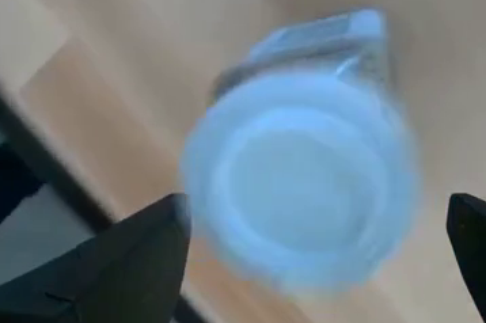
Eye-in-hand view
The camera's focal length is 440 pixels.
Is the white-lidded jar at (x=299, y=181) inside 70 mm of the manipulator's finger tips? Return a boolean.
True

